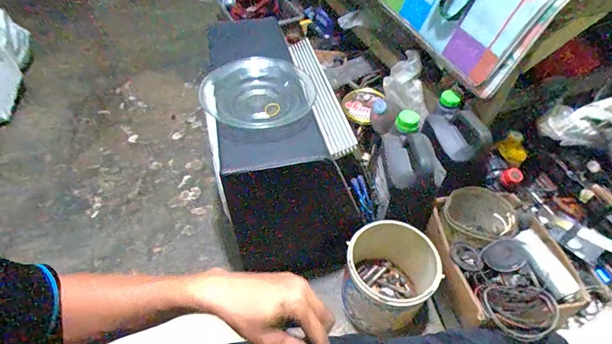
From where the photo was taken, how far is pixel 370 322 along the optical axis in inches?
28.77

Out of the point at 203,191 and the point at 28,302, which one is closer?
the point at 28,302

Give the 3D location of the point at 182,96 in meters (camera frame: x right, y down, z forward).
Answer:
(-0.532, -0.326, 1.482)

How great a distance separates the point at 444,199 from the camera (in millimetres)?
769

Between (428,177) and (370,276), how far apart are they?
0.943ft

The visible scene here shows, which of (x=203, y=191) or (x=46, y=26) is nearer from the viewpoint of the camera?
(x=203, y=191)

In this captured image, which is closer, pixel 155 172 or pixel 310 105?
pixel 310 105

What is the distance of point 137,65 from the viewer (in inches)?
54.61

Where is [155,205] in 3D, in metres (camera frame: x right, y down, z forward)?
(-0.442, 0.097, 1.006)

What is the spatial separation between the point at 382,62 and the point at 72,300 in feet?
3.535

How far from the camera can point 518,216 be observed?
73.0 cm

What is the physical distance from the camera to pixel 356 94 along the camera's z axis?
107.3 cm

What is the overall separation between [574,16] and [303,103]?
0.526 metres

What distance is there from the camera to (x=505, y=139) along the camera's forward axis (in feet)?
2.925

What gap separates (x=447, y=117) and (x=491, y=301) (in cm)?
41.4

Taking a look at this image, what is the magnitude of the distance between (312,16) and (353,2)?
45.2cm

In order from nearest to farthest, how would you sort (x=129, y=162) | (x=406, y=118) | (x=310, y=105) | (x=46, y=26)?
(x=310, y=105)
(x=406, y=118)
(x=129, y=162)
(x=46, y=26)

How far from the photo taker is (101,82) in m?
1.446

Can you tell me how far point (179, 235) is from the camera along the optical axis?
93.2cm

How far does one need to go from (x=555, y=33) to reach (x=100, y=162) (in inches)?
50.09

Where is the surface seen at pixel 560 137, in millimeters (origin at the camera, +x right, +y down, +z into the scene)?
(607, -82, 818)

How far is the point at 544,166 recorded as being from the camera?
34.43 inches

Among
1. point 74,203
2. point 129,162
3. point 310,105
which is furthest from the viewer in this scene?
point 129,162
